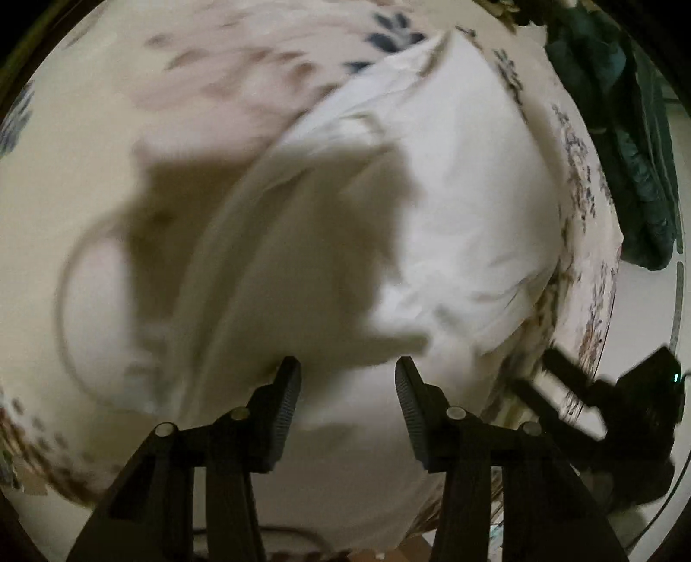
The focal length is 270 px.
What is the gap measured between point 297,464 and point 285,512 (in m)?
0.05

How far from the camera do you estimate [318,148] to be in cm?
10.4

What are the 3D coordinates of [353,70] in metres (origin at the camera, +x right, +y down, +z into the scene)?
(0.005, -0.122, 0.108)

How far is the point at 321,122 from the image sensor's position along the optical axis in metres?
0.10

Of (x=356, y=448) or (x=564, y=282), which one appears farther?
(x=564, y=282)

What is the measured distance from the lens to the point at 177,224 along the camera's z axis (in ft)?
0.29

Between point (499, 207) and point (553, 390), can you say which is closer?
point (499, 207)

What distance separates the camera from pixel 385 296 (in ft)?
0.42

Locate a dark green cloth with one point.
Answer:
(639, 181)

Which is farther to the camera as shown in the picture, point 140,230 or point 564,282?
point 564,282

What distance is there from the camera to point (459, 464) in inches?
2.13

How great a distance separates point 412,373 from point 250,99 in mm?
141

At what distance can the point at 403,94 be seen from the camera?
0.11m

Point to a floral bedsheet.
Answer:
(225, 74)

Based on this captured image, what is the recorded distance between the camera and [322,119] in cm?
10.2

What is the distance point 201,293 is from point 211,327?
0.048ft

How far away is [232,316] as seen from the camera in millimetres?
100

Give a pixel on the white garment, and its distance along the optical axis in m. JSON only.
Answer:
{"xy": [454, 207], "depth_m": 0.128}

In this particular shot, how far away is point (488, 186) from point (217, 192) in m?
0.14

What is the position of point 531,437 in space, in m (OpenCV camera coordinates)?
(0.061, 0.048, 0.060)
